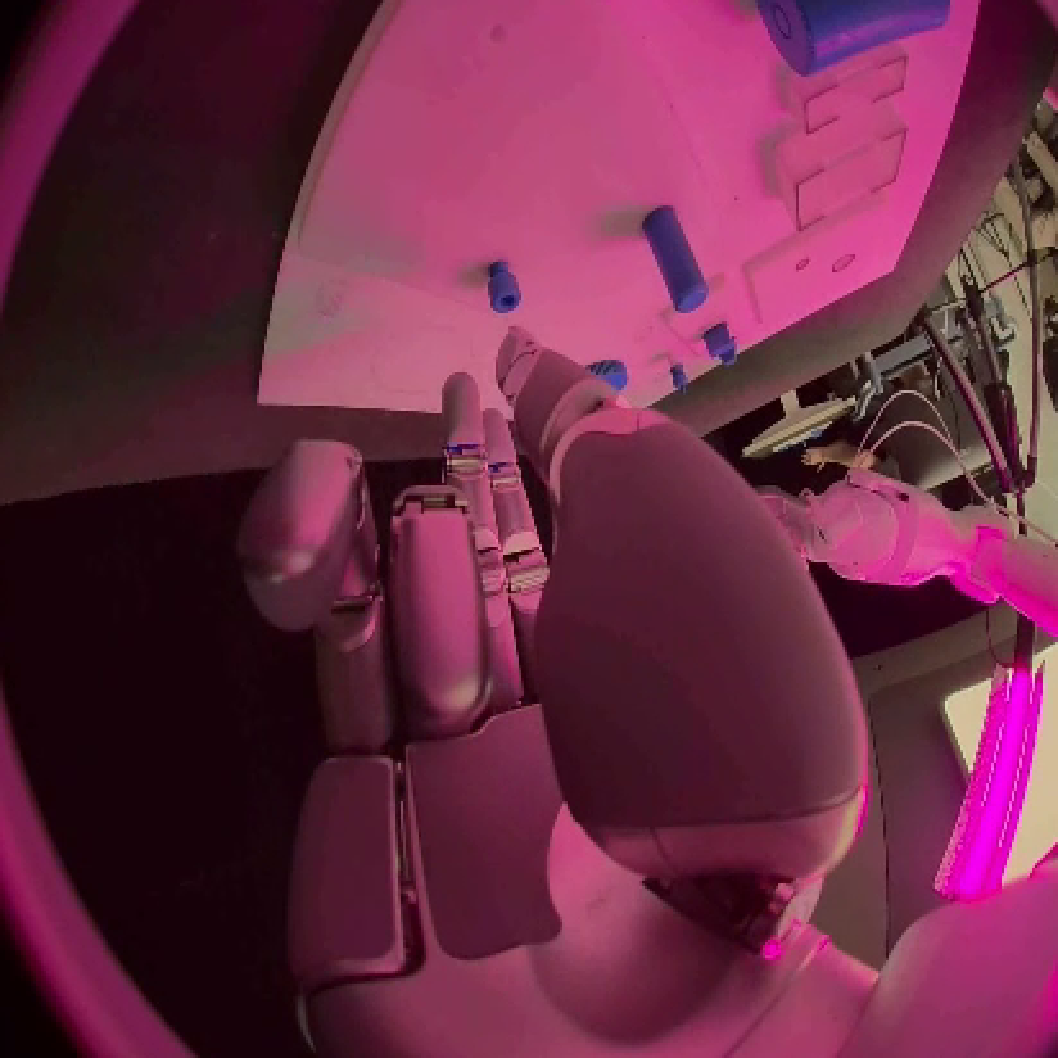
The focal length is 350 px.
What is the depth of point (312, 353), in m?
0.143
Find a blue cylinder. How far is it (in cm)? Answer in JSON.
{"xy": [686, 286], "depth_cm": 13.0}
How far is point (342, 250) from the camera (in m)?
0.104
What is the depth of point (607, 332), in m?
0.240
